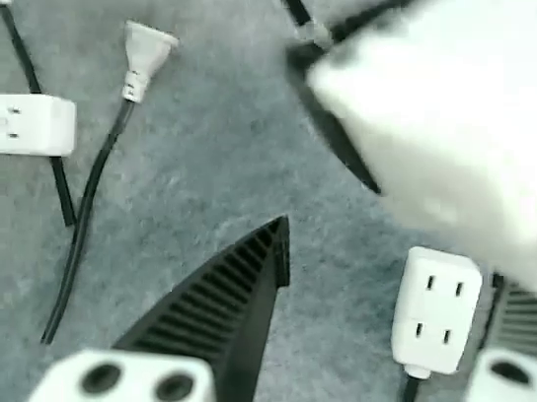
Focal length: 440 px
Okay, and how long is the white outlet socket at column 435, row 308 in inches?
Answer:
2.1
